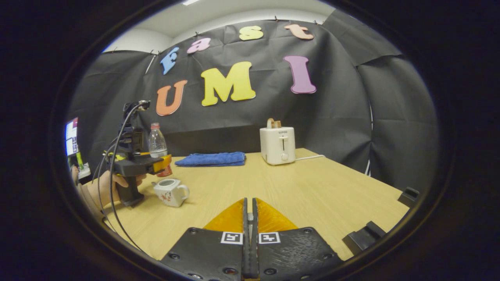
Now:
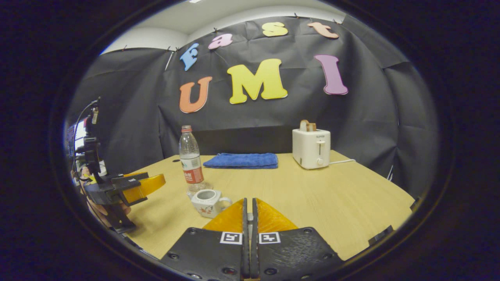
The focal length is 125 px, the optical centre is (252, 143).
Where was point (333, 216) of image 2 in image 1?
[293, 206]
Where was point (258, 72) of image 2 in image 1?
[229, 75]
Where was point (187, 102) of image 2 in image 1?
[163, 105]
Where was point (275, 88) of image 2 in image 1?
[245, 89]
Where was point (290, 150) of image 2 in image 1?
[259, 149]
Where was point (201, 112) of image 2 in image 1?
[175, 115]
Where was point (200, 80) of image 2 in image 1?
[176, 84]
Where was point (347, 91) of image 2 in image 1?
[315, 89]
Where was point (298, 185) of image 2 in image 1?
[261, 178]
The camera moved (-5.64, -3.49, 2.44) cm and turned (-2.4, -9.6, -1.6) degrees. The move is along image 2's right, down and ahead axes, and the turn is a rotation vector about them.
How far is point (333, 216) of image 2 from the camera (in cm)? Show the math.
Match in image 1: (293, 206)
Lens distortion: too large to triangulate
Depth ≈ 17.9 cm
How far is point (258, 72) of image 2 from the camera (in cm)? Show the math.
Match in image 1: (229, 75)
Lens distortion: too large to triangulate
Depth ≈ 67.5 cm
